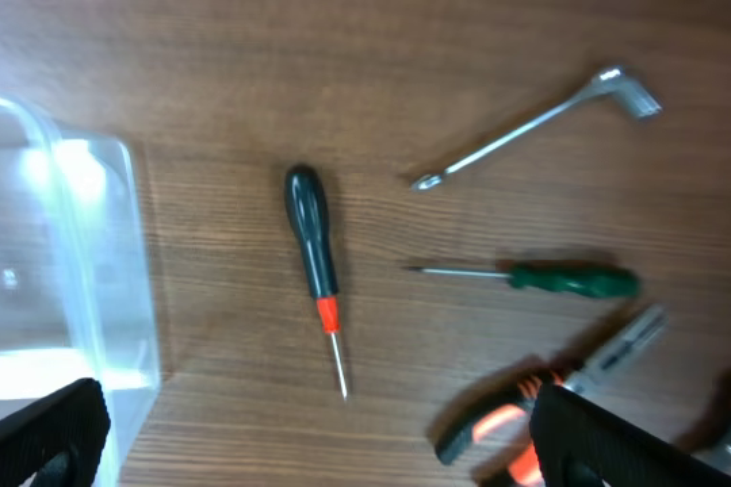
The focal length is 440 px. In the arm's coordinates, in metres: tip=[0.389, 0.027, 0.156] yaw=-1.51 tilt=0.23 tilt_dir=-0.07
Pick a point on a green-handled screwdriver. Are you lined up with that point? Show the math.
Green-handled screwdriver: at (597, 282)
Spot straight below the gripper: (310, 251)
Error right in the picture ~ 0.165 m
Error up in the picture ~ -0.018 m
Picture right, in the arm's axes = (cos(yaw), sin(yaw)) = (cos(-1.51), sin(-1.51)) = (0.061, -0.998)
Picture up, in the arm's axes = (-sin(yaw), cos(yaw)) = (0.998, 0.061)
Move = error right * picture right + error up * picture up = 0.165 * (0.061, -0.998) + (-0.018) * (0.998, 0.061) = (-0.008, -0.166) m
New position = tip + move = (0.389, 0.027) + (-0.008, -0.166) = (0.381, -0.139) m
Length of the move = sqrt((-0.008)**2 + (-0.166)**2) = 0.166 m
Lined up (within 0.02 m)? 0.166 >= 0.02, so no
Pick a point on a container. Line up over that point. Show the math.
Container: at (22, 311)
Spot straight below the gripper: (310, 251)
Error right in the picture ~ -0.179 m
Error up in the picture ~ -0.044 m
Picture right, in the arm's axes = (cos(yaw), sin(yaw)) = (cos(-1.51), sin(-1.51)) = (0.061, -0.998)
Picture up, in the arm's axes = (-sin(yaw), cos(yaw)) = (0.998, 0.061)
Move = error right * picture right + error up * picture up = -0.179 * (0.061, -0.998) + (-0.044) * (0.998, 0.061) = (-0.055, 0.176) m
New position = tip + move = (0.389, 0.027) + (-0.055, 0.176) = (0.334, 0.203) m
Length of the move = sqrt((-0.055)**2 + 0.176**2) = 0.184 m
Lined up to begin with (within 0.02 m)? 0.184 >= 0.02, so no
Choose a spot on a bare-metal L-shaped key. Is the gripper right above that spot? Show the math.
Bare-metal L-shaped key: at (612, 83)
Spot straight below the gripper: (310, 251)
Error right in the picture ~ 0.163 m
Error up in the picture ~ 0.092 m
Picture right, in the arm's axes = (cos(yaw), sin(yaw)) = (cos(-1.51), sin(-1.51)) = (0.061, -0.998)
Picture up, in the arm's axes = (-sin(yaw), cos(yaw)) = (0.998, 0.061)
Move = error right * picture right + error up * picture up = 0.163 * (0.061, -0.998) + 0.092 * (0.998, 0.061) = (0.102, -0.157) m
New position = tip + move = (0.389, 0.027) + (0.102, -0.157) = (0.491, -0.130) m
Length of the move = sqrt(0.102**2 + (-0.157)**2) = 0.187 m
Lined up (within 0.02 m)? 0.187 >= 0.02, so no
